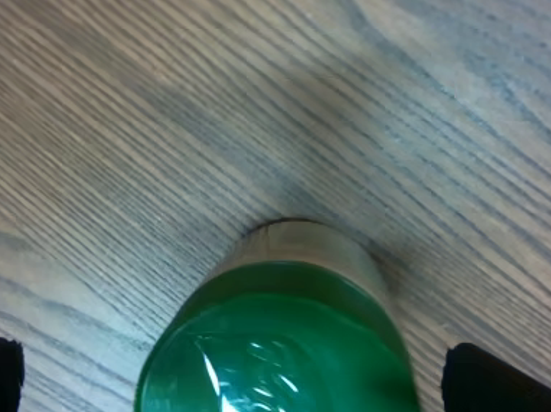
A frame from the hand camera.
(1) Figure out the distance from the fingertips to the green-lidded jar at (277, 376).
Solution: 0.8 cm
